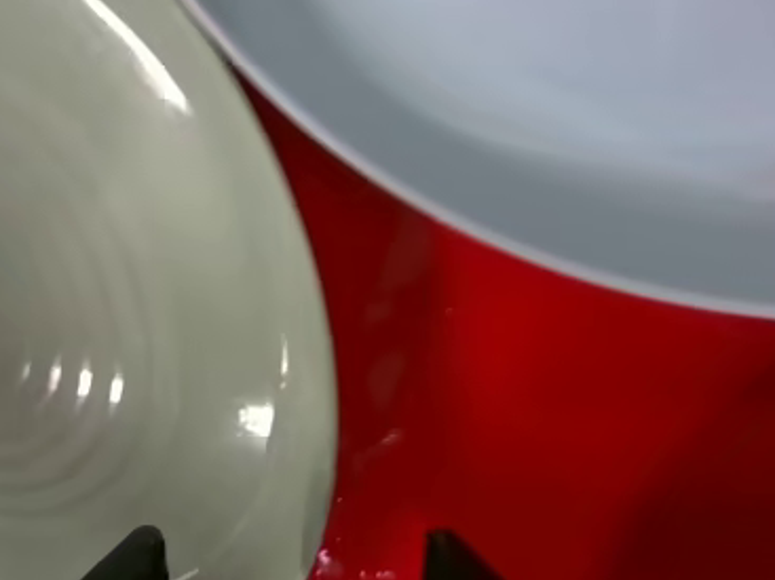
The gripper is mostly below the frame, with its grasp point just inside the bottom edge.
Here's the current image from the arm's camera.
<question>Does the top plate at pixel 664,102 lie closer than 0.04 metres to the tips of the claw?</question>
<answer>No</answer>
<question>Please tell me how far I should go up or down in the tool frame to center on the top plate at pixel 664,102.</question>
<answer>Up: 0.058 metres</answer>
